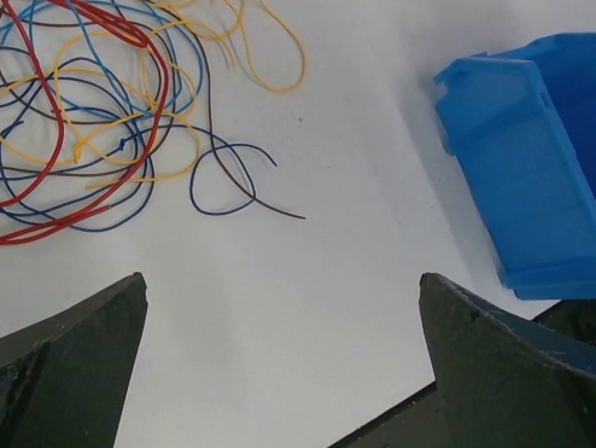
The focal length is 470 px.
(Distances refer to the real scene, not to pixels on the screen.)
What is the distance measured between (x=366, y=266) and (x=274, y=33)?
21.6 cm

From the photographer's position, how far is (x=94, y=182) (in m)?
0.327

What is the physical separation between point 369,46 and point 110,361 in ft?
1.317

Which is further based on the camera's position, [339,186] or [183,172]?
[339,186]

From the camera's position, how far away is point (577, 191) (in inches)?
13.85

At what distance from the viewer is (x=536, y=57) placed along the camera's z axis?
46.3cm

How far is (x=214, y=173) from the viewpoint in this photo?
1.189 feet

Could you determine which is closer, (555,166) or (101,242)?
(101,242)

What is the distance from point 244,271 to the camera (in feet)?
1.170

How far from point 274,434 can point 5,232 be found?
0.231m

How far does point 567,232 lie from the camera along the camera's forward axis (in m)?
0.375

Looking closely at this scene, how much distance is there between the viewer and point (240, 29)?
0.396 meters

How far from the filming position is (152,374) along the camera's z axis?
1.043 feet

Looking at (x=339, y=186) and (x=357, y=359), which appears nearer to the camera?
(x=357, y=359)

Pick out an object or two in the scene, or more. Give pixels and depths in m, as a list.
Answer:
- table (356, 173): 0.411 m

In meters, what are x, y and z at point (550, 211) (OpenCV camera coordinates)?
(0.203, -0.010, 0.382)

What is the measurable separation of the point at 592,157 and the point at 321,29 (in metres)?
0.298

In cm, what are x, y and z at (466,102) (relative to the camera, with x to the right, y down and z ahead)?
(14.9, -10.8, 42.1)
